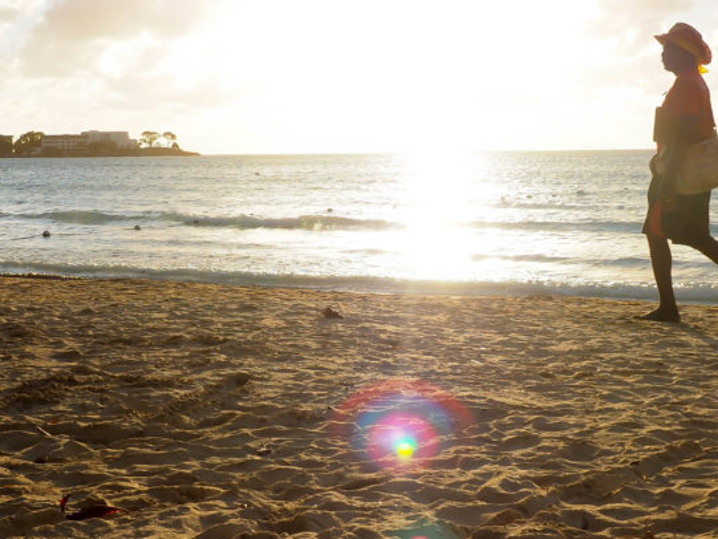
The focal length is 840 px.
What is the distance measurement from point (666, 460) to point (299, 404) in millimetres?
2204

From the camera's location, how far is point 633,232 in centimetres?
2234

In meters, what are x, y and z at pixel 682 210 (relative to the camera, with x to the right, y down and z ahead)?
(2.86, -0.52, 7.18)

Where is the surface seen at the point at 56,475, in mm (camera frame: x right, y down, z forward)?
(-1385, 950, 3991)

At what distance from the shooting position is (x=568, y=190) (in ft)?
156

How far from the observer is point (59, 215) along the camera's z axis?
94.9 ft

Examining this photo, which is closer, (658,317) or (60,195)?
(658,317)

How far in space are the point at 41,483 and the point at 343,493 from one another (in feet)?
4.44

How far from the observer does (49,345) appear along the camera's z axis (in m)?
6.89

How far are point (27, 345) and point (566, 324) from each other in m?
4.87

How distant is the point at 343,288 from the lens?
12.6 meters

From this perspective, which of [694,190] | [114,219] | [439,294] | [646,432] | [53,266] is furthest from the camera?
[114,219]

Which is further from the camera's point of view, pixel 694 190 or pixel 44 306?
pixel 44 306

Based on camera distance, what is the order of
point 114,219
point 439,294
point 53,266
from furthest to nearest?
point 114,219, point 53,266, point 439,294

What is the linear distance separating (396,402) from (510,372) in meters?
1.23

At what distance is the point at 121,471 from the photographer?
13.3ft

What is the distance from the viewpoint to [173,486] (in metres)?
3.83

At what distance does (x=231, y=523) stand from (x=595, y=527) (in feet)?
4.77

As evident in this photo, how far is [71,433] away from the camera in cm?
465

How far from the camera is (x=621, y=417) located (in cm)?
482

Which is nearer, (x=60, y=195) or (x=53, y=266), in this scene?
(x=53, y=266)

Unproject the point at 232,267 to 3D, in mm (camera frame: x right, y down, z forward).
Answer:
(-2207, -38, 15036)

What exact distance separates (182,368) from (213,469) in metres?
2.14
